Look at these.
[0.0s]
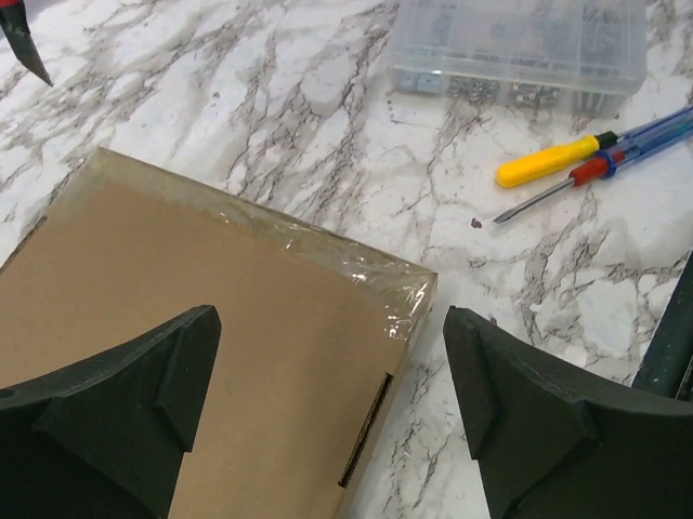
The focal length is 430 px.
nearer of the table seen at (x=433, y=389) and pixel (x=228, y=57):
The table seen at (x=433, y=389).
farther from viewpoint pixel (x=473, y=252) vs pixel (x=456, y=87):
Pixel (x=456, y=87).
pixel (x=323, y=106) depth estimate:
15.4 inches.
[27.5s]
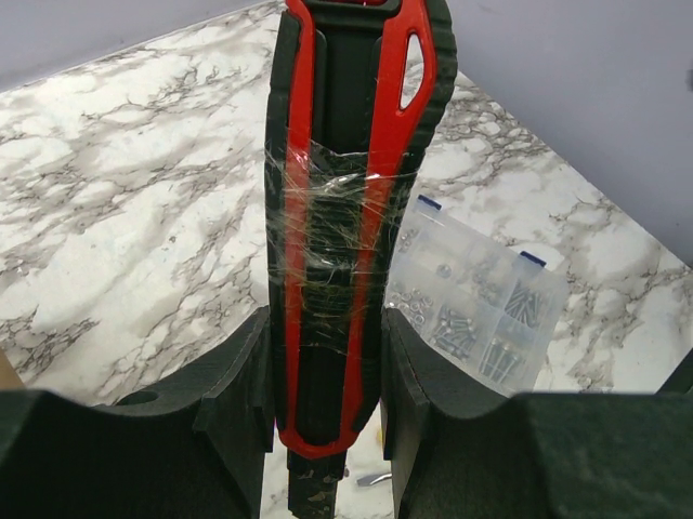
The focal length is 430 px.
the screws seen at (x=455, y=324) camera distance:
15.1 inches.
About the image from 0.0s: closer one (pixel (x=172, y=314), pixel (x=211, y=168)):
Pixel (x=172, y=314).
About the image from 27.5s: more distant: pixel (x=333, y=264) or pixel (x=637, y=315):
Pixel (x=637, y=315).
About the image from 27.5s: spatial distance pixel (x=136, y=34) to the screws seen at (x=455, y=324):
21.7 inches.
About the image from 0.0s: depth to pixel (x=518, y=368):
3.5 inches.
